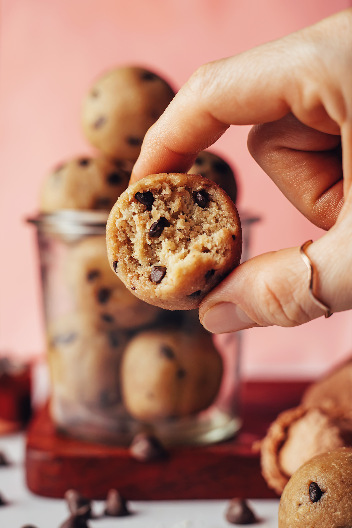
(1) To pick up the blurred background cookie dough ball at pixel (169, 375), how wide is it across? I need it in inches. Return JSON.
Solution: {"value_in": 1.4}
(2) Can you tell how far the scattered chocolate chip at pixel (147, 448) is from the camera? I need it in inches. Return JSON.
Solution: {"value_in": 10.4}
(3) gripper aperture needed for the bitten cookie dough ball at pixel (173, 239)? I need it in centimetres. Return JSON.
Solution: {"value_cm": 3.6}
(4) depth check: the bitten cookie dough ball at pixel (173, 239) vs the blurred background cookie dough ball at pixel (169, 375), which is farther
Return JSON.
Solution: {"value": "blurred background cookie dough ball"}
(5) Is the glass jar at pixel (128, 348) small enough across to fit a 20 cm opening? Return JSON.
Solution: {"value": true}
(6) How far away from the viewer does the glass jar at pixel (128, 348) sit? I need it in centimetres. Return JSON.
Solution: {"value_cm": 27.5}
